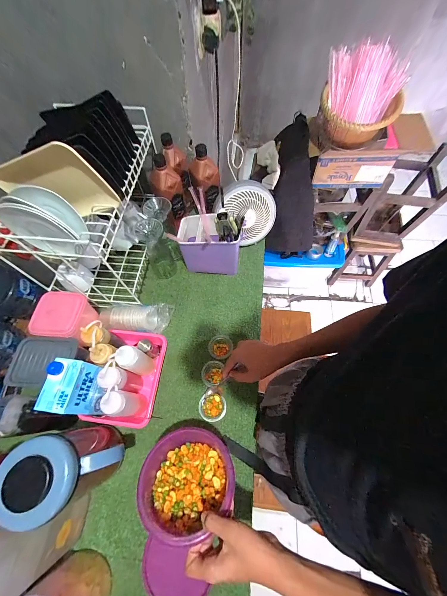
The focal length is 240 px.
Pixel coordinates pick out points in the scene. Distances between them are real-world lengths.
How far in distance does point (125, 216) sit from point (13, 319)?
1.221 m

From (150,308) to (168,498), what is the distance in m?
0.405

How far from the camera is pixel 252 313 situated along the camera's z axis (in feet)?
2.294

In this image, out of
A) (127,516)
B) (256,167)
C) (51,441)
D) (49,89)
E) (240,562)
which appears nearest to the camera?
(240,562)

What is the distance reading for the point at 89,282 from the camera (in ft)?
2.208

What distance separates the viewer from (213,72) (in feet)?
2.534

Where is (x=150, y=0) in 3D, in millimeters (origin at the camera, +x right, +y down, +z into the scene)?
(-135, -550, 441)

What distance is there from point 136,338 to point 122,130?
51.0 cm

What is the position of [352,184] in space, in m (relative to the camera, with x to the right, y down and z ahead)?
(0.600, -0.528, 1.109)

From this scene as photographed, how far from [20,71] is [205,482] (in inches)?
39.47

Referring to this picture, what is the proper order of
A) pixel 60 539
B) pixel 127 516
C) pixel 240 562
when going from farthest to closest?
pixel 127 516, pixel 60 539, pixel 240 562

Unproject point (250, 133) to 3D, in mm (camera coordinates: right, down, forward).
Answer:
(260, -1604, 2325)

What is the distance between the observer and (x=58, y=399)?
42.7cm

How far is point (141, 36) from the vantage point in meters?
0.492

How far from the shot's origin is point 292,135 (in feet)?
3.780

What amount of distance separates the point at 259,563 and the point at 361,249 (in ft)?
5.083

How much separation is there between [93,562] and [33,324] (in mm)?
492

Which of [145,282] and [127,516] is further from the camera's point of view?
[145,282]

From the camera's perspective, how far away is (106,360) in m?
0.508

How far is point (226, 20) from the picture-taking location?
2.603 ft

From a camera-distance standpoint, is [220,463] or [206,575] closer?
[206,575]

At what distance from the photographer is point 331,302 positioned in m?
1.770

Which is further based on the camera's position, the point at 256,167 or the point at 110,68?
the point at 256,167
